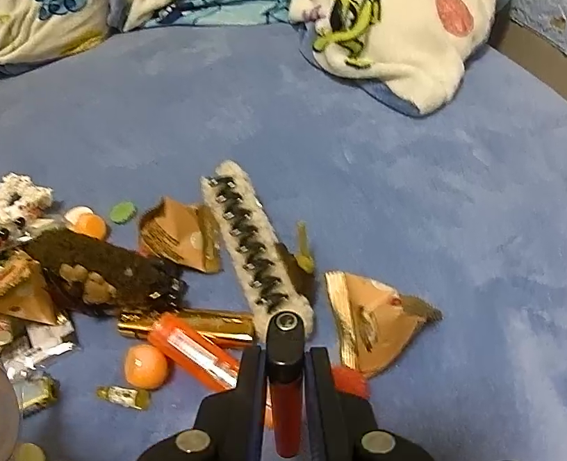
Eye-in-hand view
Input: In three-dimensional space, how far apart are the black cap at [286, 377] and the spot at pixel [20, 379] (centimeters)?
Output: About 19.7 centimeters.
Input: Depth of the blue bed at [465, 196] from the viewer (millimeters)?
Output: About 281 millimeters.
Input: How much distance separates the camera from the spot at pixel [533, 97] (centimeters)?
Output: About 37.0 centimeters.
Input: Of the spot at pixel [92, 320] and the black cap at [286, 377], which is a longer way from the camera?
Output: The spot at pixel [92, 320].
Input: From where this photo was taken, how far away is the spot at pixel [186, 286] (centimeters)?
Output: About 25.7 centimeters.
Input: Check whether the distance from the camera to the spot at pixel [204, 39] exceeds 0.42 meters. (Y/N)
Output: Y.
